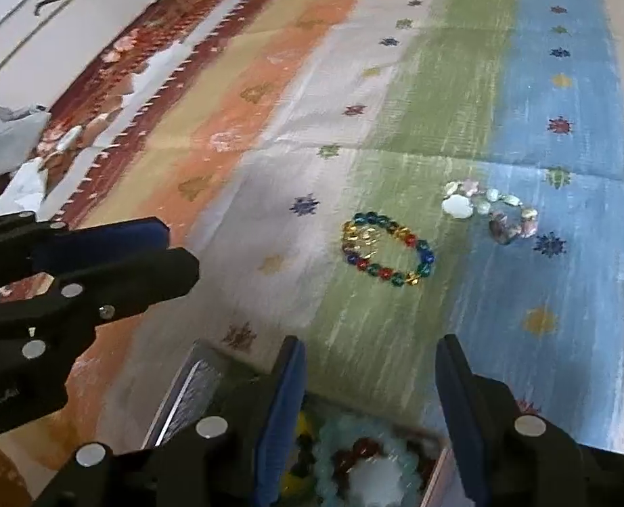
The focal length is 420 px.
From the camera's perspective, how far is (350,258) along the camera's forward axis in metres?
0.293

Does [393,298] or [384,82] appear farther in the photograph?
[384,82]

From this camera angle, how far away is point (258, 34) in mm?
542

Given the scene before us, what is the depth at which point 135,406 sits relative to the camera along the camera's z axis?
28.0cm

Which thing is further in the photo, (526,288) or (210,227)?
(210,227)

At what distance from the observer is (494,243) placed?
25.8 centimetres

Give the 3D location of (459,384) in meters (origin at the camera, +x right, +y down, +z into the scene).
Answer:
(0.035, 0.032, 0.092)

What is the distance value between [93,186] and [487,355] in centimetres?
47.8

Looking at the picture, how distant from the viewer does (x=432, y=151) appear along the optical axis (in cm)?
31.8

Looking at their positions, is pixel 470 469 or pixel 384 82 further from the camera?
pixel 384 82

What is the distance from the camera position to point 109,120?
558 mm

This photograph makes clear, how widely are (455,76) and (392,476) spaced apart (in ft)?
1.134

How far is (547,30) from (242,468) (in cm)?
48.5

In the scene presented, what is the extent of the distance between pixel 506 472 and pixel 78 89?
35.40 inches

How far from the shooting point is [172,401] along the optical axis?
20.8 cm

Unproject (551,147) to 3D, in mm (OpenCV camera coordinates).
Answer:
(184, -83, 278)

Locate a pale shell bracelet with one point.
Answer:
(491,210)

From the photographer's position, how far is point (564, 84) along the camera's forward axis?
30.6 cm

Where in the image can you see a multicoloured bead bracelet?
(387, 256)

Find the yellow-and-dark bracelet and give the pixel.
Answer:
(299, 470)

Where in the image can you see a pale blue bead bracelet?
[373, 487]
